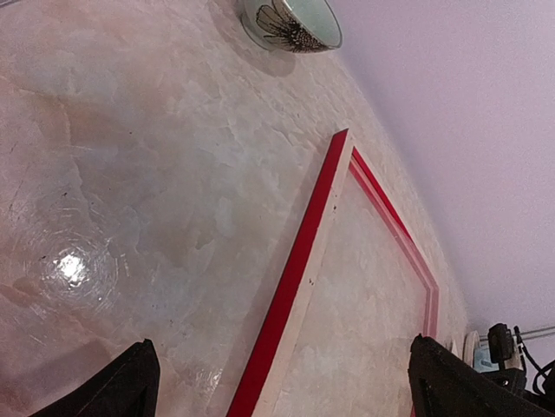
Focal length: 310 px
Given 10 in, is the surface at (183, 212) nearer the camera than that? yep
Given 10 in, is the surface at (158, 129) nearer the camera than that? yep
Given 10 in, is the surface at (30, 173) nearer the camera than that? yep
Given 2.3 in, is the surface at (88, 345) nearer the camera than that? nope
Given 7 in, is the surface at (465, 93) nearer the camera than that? nope
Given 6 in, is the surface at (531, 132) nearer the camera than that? nope
